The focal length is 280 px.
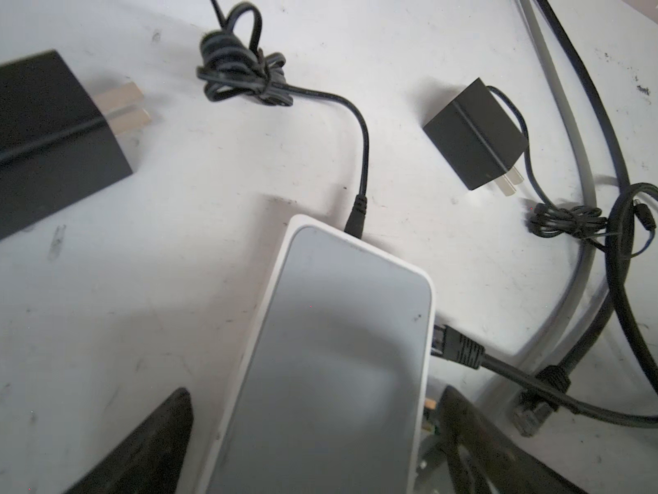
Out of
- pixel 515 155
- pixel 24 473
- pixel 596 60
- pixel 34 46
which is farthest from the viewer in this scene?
pixel 596 60

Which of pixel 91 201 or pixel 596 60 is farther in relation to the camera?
pixel 596 60

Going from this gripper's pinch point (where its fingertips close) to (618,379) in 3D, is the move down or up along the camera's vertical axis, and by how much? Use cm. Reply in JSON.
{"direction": "down", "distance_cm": 3.1}

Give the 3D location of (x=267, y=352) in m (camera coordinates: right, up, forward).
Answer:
(-0.021, -0.032, 0.090)

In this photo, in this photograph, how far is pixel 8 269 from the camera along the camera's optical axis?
0.085 meters

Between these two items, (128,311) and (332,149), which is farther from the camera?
(332,149)

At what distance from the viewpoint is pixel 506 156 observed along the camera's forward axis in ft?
0.521

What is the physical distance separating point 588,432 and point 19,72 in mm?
293

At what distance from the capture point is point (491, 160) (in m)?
0.158

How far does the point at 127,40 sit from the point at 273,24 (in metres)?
0.073

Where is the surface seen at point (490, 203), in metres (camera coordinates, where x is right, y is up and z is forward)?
(0.102, 0.026, 0.183)

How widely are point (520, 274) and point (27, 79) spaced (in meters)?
0.236

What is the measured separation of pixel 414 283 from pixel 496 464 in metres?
0.061

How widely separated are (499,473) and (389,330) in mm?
49

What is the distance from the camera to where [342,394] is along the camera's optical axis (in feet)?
0.319

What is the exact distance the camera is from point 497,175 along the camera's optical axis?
6.34 inches

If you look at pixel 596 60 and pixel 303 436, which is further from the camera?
pixel 596 60

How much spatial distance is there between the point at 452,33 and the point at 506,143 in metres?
0.110

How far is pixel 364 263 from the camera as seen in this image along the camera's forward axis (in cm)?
11.3

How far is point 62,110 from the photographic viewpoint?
7.2cm

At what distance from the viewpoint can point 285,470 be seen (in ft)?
0.279

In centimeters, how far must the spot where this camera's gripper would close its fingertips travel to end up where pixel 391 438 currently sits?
3.2

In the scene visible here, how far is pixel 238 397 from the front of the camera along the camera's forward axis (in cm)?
8.4

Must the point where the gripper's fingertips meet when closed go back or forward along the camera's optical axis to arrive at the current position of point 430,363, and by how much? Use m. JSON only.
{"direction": "forward", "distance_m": 0.045}

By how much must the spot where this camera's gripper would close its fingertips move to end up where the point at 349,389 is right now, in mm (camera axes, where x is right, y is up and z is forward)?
(13, 2, 4)

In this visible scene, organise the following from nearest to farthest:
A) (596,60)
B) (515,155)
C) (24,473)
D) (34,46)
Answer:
(24,473) < (34,46) < (515,155) < (596,60)

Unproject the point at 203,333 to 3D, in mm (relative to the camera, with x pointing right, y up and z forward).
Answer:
(-48, -31, 104)
